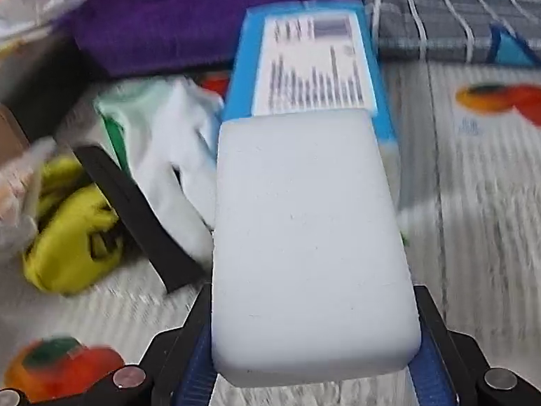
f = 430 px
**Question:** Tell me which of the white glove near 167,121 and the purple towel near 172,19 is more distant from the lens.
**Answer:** purple towel

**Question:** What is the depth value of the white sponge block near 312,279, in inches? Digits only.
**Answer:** 3.9

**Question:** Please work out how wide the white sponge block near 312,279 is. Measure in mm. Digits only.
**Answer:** 47

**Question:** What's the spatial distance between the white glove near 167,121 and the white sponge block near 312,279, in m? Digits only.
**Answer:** 0.183

